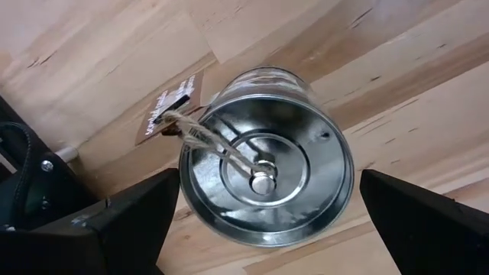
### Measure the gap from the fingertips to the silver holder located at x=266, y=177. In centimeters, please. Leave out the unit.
0.7

